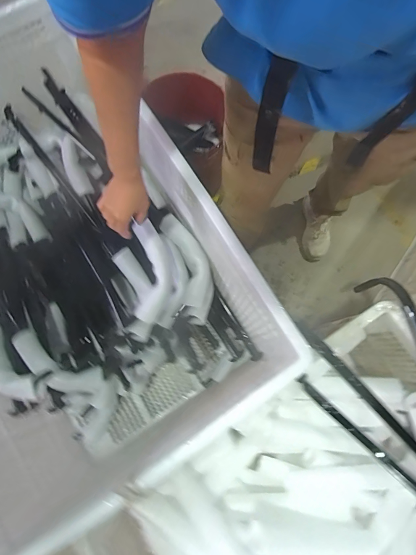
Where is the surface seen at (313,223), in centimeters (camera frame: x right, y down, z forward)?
(39.2, -19.9, 123.1)

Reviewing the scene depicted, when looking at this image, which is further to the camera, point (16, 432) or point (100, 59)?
point (16, 432)

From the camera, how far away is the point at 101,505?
549mm

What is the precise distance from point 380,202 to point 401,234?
0.498 ft

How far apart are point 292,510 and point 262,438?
155 mm

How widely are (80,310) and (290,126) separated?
0.84 meters

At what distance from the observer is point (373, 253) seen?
1290 mm

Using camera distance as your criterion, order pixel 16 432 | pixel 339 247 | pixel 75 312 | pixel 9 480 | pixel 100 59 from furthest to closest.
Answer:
pixel 339 247, pixel 75 312, pixel 16 432, pixel 9 480, pixel 100 59

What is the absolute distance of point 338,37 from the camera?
261 mm

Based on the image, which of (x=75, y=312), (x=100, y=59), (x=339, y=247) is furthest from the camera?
(x=339, y=247)

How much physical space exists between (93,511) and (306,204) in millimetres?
1126

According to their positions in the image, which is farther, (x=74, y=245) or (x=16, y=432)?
(x=74, y=245)

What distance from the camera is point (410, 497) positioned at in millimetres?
780

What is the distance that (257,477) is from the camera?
0.80 m

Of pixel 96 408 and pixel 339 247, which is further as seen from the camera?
pixel 339 247

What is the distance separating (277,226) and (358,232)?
31.6 centimetres

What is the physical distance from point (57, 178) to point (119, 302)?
0.41 metres

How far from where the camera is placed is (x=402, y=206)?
1.30 metres

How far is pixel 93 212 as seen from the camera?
96.2 centimetres

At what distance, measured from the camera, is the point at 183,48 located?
1415 millimetres

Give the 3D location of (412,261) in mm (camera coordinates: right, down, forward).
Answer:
(725, -56, 1176)

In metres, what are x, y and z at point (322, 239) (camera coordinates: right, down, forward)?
(0.428, -0.140, 1.233)

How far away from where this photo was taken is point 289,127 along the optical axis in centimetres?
58.4
